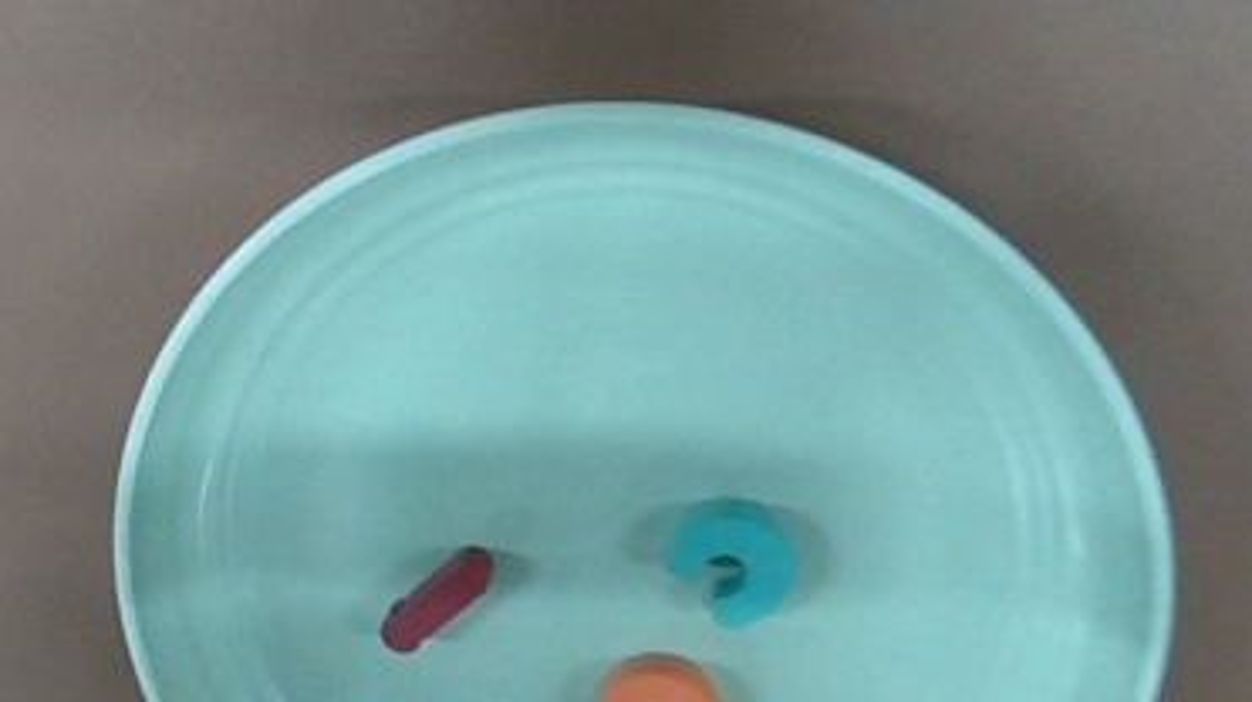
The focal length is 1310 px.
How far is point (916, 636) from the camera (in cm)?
26.1
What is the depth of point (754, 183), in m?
0.227
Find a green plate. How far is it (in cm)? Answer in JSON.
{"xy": [538, 332], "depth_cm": 25.0}
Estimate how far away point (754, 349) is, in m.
0.246
